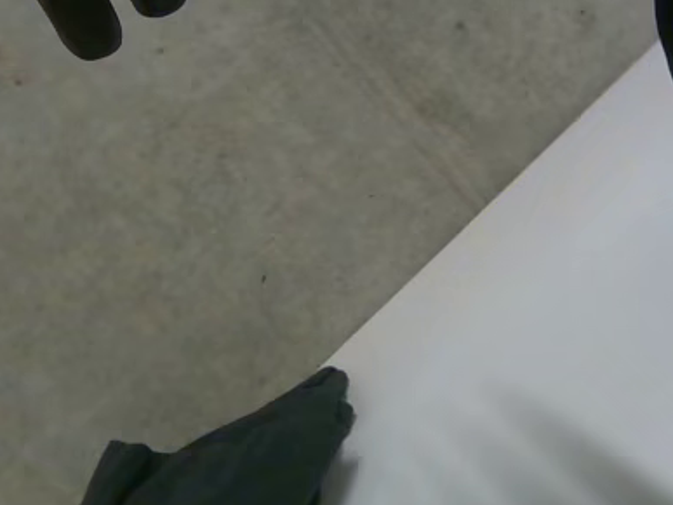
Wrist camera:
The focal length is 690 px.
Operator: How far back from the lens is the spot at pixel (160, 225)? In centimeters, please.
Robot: 62.8 centimeters
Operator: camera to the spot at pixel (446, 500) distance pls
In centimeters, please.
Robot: 35.6 centimeters
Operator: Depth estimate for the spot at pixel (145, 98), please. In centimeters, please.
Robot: 61.2 centimeters
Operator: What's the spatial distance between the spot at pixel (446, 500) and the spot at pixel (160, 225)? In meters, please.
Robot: 0.379 meters
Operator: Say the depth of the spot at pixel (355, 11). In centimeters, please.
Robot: 63.7 centimeters
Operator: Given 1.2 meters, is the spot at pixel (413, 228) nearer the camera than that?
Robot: yes
